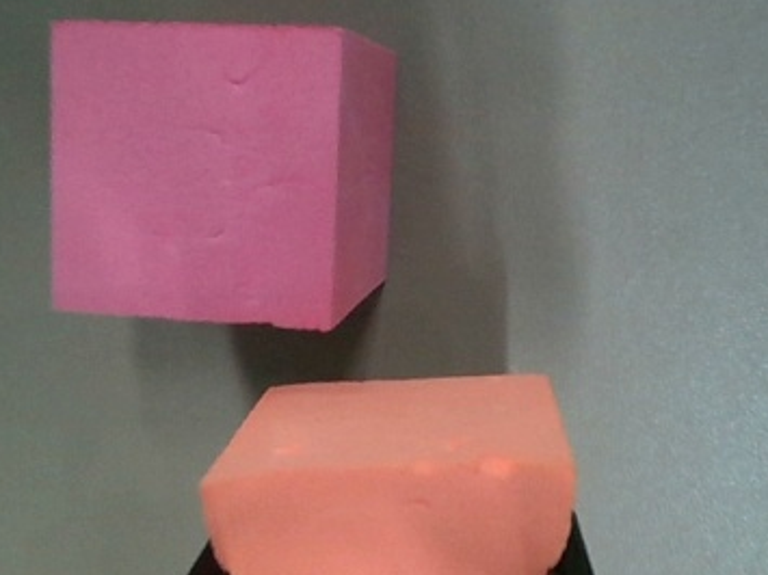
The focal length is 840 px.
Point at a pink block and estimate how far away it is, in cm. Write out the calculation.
Position in the image: (221, 152)
Edges: (213, 321), (224, 27)
Size in pixels = √((224 − 213)² + (321 − 27)²) = 294 px
Real size ≈ 5.6 cm
Depth = focal length × real size / size in pixels = 840 × 5.6 / 294 = 16.0 cm
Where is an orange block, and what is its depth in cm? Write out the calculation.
Position in the image: (390, 517)
Edges: (226, 566), (548, 566)
Size in pixels = 548 − 226 = 322 px
Real size ≈ 5.2 cm
Depth = focal length × real size / size in pixels = 840 × 5.2 / 322 = 13.6 cm
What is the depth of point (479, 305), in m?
0.22
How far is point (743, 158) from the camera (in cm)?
21.0
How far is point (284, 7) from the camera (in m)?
0.22
